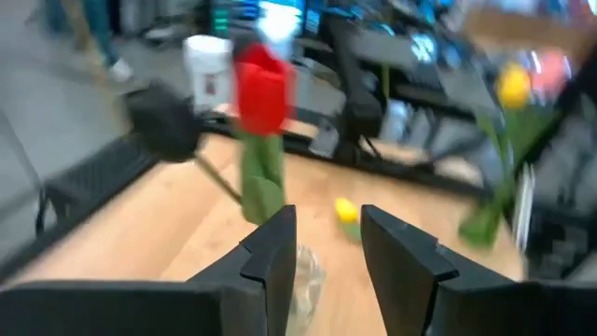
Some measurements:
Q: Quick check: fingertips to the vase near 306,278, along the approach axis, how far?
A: Roughly 15.5 centimeters.
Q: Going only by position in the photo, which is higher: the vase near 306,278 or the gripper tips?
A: The gripper tips.
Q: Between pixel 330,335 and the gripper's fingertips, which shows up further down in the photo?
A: Pixel 330,335.
